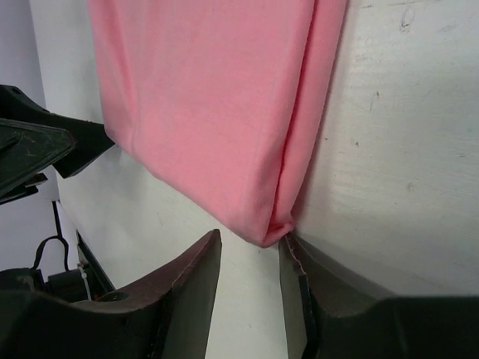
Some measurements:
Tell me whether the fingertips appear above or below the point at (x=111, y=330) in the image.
above
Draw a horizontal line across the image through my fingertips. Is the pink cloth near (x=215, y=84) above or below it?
above
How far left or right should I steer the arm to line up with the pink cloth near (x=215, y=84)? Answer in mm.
17 to the left
